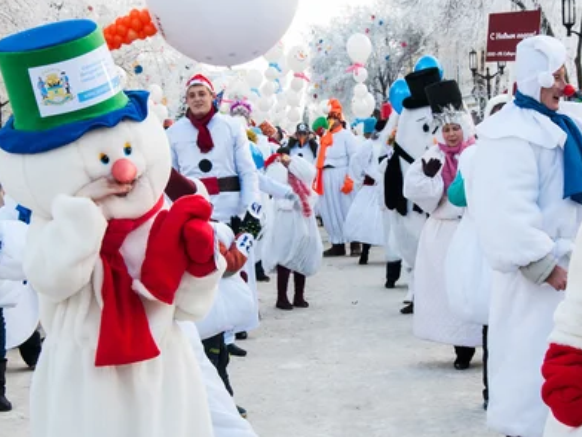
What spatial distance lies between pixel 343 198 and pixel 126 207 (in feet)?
38.0

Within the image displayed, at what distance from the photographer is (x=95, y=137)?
10.9 ft

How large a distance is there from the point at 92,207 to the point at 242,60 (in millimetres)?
1557

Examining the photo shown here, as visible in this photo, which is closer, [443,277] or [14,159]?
[14,159]

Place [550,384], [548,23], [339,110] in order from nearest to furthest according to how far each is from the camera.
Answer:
[550,384] < [339,110] < [548,23]

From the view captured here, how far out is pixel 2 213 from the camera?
4630 mm

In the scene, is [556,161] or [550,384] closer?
[550,384]

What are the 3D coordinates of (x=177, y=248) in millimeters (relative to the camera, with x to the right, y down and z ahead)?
(-361, 97, 3301)

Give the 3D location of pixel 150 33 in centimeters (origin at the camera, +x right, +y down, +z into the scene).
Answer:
(-58, -76, 429)

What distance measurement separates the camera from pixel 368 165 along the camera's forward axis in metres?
13.7

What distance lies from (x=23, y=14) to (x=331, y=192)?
4.82 m

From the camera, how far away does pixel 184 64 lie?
28.8 m

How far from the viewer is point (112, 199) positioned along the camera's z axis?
3.35 meters

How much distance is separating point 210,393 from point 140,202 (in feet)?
3.97

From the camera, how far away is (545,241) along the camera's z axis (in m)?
4.31

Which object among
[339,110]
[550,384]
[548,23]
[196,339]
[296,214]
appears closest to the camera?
[550,384]

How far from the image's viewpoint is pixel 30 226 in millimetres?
3449

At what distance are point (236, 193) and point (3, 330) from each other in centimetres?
184

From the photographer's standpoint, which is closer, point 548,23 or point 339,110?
point 339,110

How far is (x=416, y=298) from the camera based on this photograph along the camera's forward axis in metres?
7.58

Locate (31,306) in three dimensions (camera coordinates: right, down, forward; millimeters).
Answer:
(-1957, 667, 7831)

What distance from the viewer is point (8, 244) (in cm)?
401

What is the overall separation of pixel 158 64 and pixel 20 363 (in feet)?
64.5
